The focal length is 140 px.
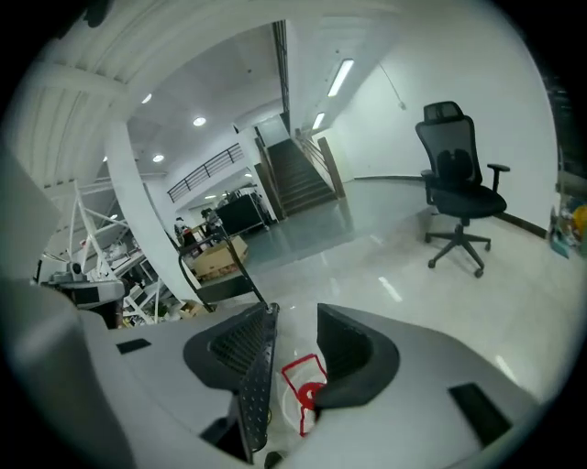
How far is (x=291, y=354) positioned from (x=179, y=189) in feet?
30.108

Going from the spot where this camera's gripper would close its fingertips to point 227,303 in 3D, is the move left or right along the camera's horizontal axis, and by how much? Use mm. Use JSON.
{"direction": "left", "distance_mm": 726}

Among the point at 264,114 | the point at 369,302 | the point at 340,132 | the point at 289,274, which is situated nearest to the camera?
the point at 369,302

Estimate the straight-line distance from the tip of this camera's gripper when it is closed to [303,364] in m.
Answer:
0.926

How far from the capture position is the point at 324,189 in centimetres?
309.6

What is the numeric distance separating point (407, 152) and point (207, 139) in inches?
321.92

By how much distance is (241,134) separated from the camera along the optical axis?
2.589m

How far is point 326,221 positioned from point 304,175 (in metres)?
2.377

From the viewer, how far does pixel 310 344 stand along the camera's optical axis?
0.774 meters

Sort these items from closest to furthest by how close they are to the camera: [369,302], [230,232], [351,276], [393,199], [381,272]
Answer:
[369,302] → [381,272] → [351,276] → [393,199] → [230,232]

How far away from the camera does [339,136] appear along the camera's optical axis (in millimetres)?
3823

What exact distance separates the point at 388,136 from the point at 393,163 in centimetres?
54.6

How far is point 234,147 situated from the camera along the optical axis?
591.1cm

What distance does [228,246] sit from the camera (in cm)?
79.7

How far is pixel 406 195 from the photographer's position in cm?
151.2

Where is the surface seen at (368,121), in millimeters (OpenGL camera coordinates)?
(1706, 2561, -2276)

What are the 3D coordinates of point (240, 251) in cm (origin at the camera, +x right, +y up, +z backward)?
(-61.6, -17.0, -166.3)

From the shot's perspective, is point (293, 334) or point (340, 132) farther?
point (340, 132)

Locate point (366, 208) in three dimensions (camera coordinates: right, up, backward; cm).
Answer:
(101.6, 39.4, -170.1)

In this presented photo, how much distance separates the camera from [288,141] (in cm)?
558.5

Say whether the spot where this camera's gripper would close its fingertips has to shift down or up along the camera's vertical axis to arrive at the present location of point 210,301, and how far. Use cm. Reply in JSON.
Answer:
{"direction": "down", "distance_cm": 44.0}

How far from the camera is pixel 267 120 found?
6.450 m

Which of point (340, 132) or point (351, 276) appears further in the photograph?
point (340, 132)

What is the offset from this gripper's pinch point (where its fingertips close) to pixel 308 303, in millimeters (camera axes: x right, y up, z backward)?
(160, -502, -990)

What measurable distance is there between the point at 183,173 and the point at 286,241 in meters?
8.105

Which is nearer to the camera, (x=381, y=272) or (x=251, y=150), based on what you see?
(x=381, y=272)

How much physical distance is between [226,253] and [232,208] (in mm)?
1336
